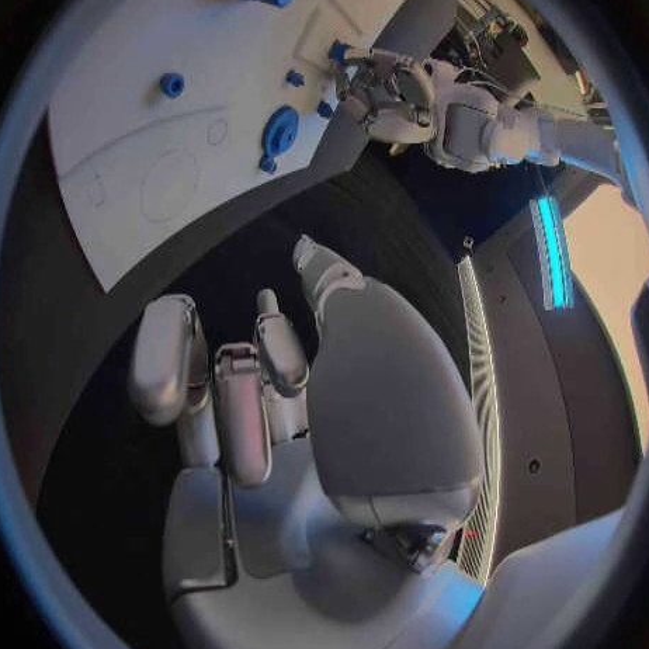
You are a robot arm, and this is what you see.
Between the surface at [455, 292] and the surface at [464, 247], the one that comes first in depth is the surface at [455, 292].
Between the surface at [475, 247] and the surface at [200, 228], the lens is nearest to the surface at [200, 228].
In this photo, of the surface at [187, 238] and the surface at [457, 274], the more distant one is the surface at [457, 274].
